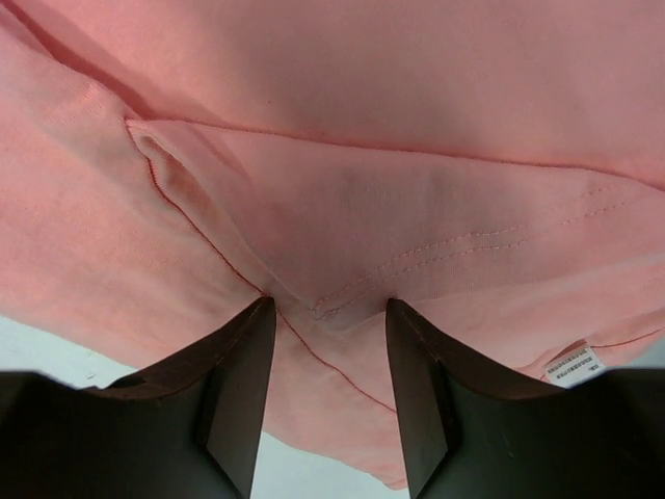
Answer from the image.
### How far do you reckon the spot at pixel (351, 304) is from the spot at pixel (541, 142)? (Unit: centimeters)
The direct distance between the spot at pixel (351, 304) and the spot at pixel (541, 142) works out to 8 cm.

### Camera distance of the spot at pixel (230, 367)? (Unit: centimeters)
The camera is separated from the spot at pixel (230, 367) by 9 cm.

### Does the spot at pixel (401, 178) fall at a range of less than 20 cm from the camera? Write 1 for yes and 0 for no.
1

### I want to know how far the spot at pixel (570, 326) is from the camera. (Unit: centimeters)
The spot at pixel (570, 326) has a depth from the camera of 18 cm.

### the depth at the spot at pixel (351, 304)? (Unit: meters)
The spot at pixel (351, 304) appears at a camera distance of 0.14 m.

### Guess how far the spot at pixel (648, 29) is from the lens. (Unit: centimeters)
Relative to the camera, the spot at pixel (648, 29) sits at a depth of 11 cm.

